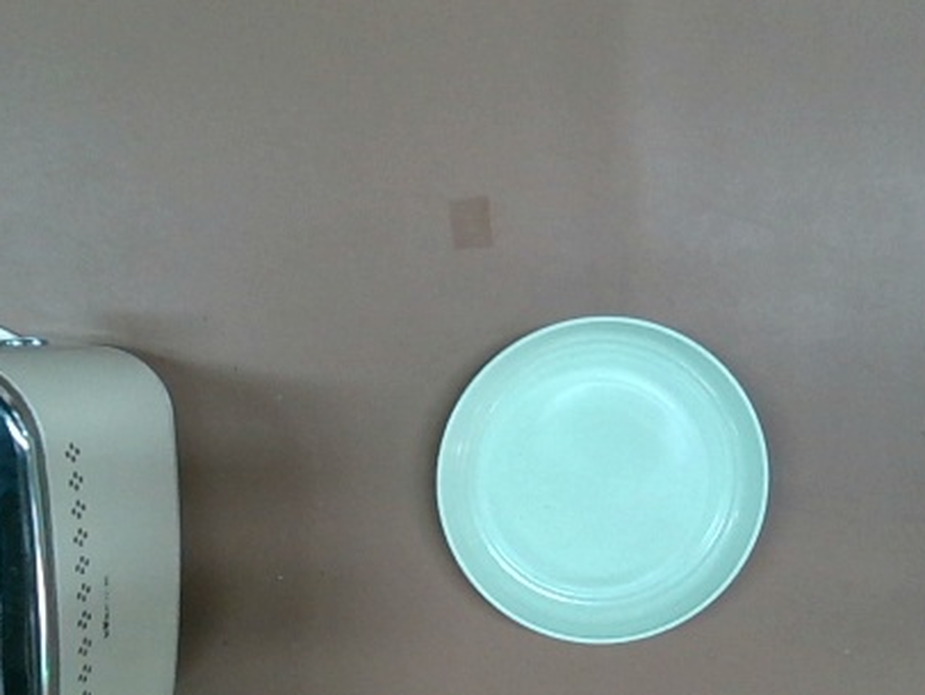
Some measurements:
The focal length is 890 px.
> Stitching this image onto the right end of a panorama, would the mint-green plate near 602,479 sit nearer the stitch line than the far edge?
No
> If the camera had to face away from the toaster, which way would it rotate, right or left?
Right
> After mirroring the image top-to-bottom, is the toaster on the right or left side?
Left
